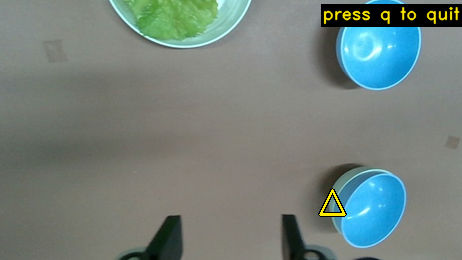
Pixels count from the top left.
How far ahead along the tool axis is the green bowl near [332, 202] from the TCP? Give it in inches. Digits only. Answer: 13.1
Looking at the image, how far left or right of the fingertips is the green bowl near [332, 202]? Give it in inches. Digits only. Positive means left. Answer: -5.8
